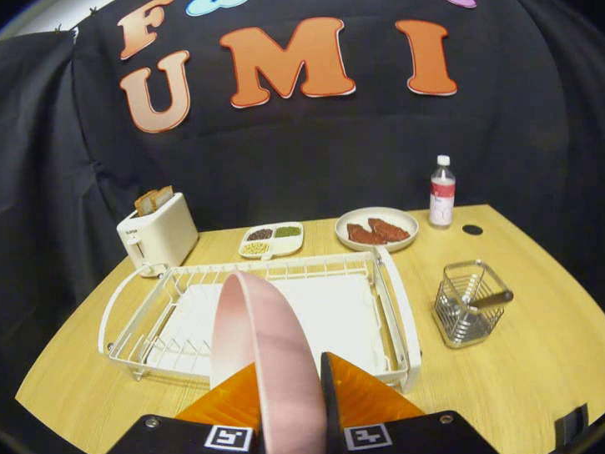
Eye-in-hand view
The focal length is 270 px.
Q: how far away is pixel (466, 178) from the camera in this shot
In centimeters, please. Tell me briefly.
A: Roughly 71.4cm from the viewpoint.
Q: Range to pixel (241, 96), in centimeters? Tell me briefly.
A: Roughly 68.4cm from the viewpoint.
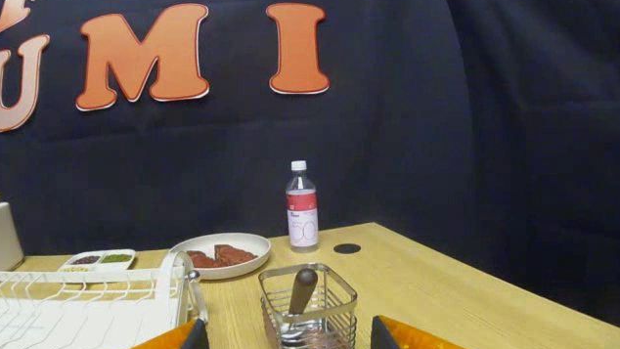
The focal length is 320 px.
Q: how far away is pixel (66, 8) from the camera in this shot
In centimeters, please. Tell me briefly.
A: Roughly 58.7cm from the viewpoint.
Q: Range to pixel (514, 219), in centimeters? Tell me briefly.
A: Roughly 76.1cm from the viewpoint.
